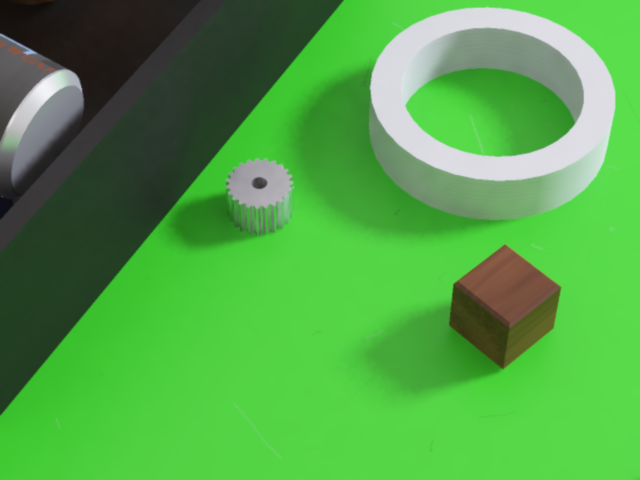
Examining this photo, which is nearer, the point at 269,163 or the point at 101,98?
the point at 269,163

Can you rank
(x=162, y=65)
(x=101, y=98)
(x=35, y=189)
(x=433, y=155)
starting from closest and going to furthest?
(x=35, y=189) < (x=162, y=65) < (x=433, y=155) < (x=101, y=98)

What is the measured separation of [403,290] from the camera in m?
0.63

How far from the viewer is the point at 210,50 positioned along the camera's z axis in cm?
63.2

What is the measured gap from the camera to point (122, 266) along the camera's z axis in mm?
637

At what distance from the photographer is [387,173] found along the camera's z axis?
2.196 ft

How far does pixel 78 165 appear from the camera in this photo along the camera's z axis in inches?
22.50

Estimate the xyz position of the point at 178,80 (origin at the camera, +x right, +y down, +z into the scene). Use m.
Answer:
(-0.054, -0.061, 0.617)

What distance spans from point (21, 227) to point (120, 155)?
0.196 feet

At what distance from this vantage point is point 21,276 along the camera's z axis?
56.5 cm

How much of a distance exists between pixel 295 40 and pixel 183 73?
3.92 inches

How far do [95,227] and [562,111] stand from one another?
0.708 feet

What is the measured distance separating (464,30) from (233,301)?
0.16 m

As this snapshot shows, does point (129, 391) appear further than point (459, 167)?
No

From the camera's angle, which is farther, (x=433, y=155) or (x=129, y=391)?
(x=433, y=155)

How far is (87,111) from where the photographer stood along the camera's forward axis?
0.69 meters

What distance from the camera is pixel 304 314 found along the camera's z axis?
0.62 m

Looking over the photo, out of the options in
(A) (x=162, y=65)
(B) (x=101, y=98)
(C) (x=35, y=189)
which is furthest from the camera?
(B) (x=101, y=98)

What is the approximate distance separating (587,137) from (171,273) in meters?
0.18

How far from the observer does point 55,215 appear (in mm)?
570

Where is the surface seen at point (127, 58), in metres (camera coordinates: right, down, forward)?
(-0.085, -0.080, 0.710)

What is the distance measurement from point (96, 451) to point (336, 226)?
13.9 cm

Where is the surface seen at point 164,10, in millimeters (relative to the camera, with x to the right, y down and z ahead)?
(-71, -104, 730)
